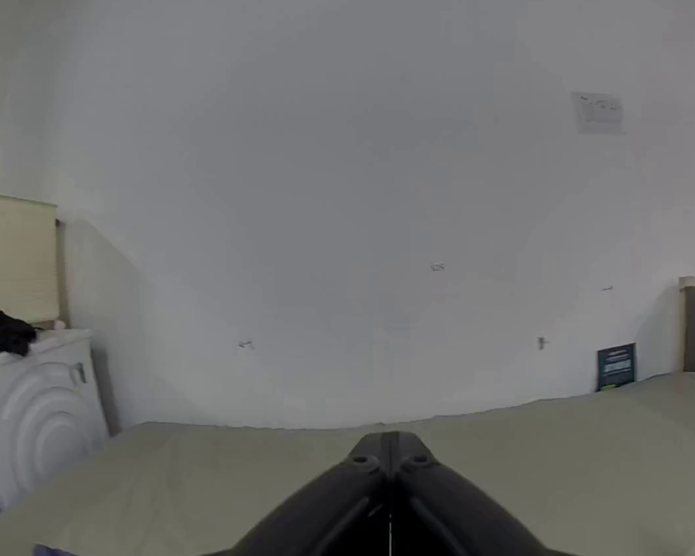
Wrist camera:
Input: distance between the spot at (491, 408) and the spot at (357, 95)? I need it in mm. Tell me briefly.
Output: Best guess: 1135 mm.
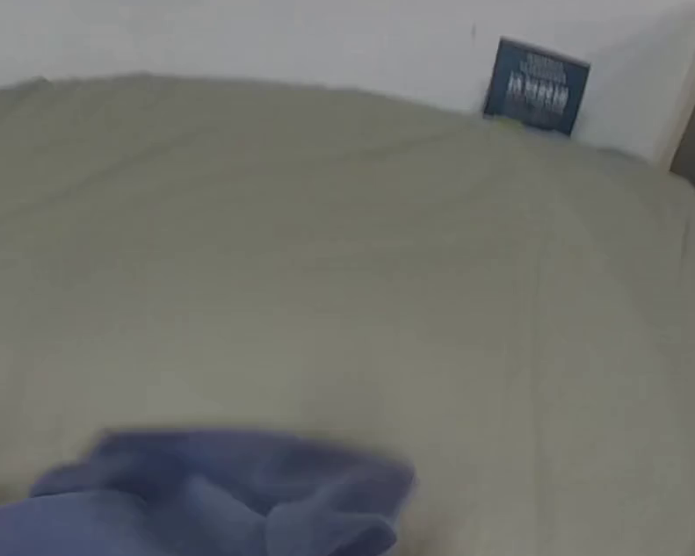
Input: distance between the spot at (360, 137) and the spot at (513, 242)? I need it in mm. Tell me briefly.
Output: Best guess: 240 mm.
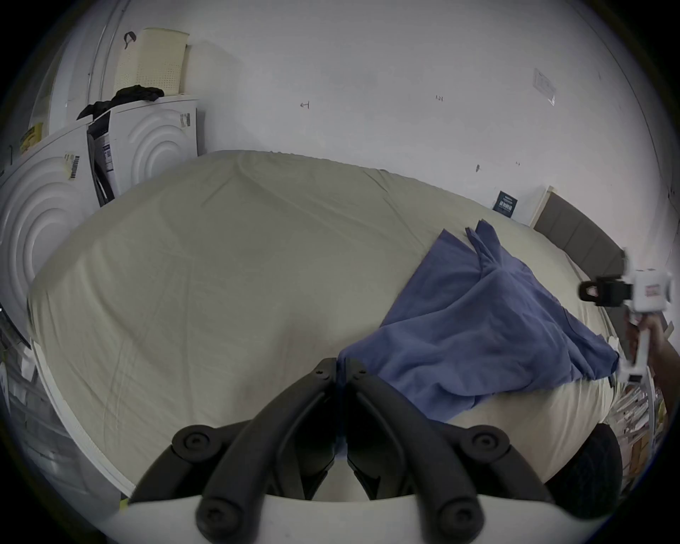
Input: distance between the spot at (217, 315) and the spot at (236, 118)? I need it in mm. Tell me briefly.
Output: Best guess: 1176 mm.
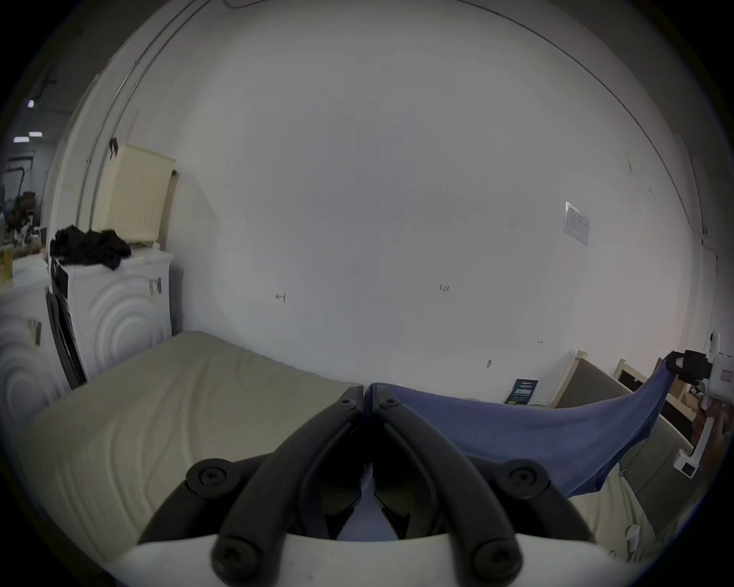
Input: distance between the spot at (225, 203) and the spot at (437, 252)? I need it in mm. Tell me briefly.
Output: Best guess: 965 mm.
